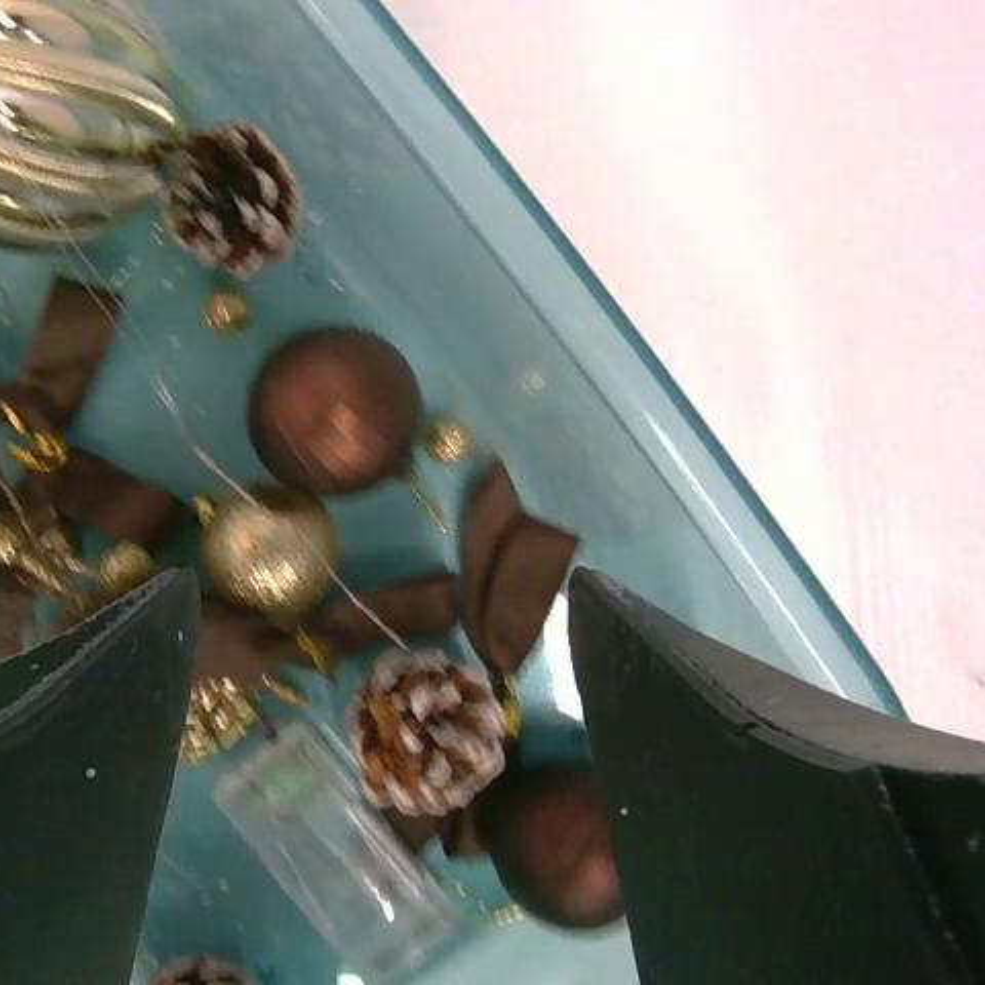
To nest the pine cone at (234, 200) onto the silver ribbed bauble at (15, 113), which horizontal direction must the pine cone move as the camera sees it: left or right?

Left

Exchanging the pine cone with the silver ribbed bauble, does the pine cone travel toward the image's left or right side?

Left

